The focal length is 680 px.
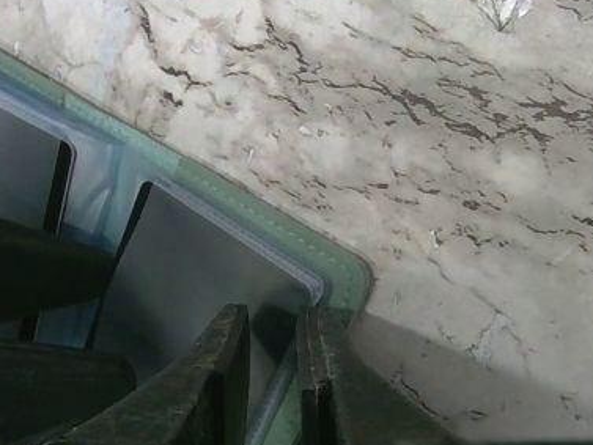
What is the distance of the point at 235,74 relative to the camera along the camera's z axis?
0.16m

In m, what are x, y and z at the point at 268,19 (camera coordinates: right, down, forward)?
(-0.006, -0.046, 0.155)

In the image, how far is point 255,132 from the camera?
0.16 metres

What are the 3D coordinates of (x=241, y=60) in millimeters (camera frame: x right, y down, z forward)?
(-13, -38, 160)

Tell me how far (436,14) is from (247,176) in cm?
5.7

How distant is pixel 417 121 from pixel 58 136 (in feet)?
0.35

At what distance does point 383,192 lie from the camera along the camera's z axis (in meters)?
0.14

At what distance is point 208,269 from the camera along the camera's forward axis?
0.552 feet

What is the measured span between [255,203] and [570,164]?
0.233ft

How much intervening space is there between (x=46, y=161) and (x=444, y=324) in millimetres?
123

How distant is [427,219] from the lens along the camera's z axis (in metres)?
0.14

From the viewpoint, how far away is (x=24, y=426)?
0.15 metres

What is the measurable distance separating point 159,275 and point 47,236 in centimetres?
3.0

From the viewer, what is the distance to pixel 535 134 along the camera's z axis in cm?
12.6

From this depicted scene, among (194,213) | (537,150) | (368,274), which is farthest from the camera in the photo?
(194,213)

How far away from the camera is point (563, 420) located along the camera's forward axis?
12.8 centimetres

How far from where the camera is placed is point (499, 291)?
0.13m

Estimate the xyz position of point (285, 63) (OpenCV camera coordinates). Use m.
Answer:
(-0.002, -0.036, 0.154)

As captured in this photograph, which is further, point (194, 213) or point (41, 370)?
point (194, 213)

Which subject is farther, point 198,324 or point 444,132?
point 198,324

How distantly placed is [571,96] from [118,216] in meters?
0.12

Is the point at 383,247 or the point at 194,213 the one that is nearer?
the point at 383,247

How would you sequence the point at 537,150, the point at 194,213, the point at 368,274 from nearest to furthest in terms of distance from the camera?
the point at 537,150 < the point at 368,274 < the point at 194,213
